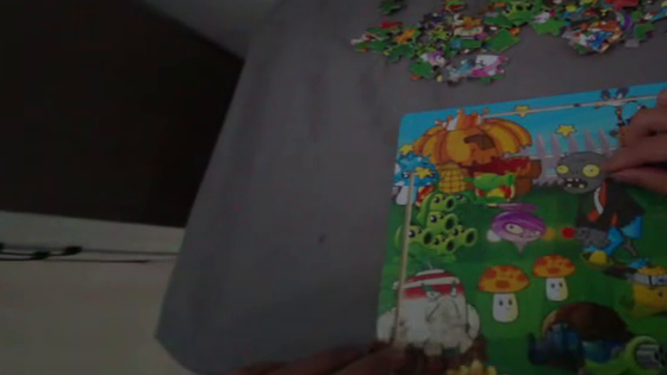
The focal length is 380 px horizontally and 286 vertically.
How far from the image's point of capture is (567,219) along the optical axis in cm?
21.2

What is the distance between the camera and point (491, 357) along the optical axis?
218 millimetres

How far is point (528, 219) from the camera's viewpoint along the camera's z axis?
0.23 metres

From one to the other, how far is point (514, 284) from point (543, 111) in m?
0.15

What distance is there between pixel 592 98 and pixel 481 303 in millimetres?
193

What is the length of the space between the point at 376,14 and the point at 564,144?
0.896ft

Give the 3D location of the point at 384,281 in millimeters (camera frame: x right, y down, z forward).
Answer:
(34, 80, 271)

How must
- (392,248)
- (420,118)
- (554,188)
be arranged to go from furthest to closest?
(420,118)
(392,248)
(554,188)

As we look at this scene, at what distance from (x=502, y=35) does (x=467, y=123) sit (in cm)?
11.8

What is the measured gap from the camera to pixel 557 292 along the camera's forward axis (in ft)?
0.67

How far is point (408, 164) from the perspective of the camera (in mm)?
293

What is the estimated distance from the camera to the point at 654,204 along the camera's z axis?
0.602 feet

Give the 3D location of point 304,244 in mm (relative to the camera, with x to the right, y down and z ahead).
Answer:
(-16, 52, 317)

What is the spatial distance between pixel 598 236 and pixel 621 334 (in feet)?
0.21

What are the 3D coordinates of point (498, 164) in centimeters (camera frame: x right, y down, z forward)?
(10.9, -1.7, 25.1)

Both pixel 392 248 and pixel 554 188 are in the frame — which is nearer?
pixel 554 188

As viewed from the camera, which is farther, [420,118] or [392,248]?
[420,118]

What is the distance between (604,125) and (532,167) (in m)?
0.07

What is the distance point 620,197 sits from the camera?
19.6 centimetres

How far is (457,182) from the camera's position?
0.27m

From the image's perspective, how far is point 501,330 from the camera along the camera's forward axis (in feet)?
0.72

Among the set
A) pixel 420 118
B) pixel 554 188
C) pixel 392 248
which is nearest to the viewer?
pixel 554 188
